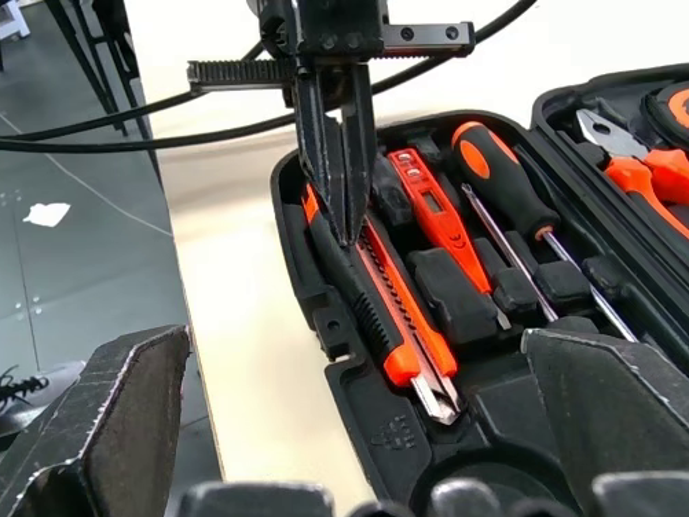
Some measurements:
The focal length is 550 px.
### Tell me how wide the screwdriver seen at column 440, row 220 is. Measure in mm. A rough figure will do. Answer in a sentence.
I'd put it at 18 mm.

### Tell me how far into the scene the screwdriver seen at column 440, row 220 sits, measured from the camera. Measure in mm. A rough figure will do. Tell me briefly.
Maybe 256 mm.

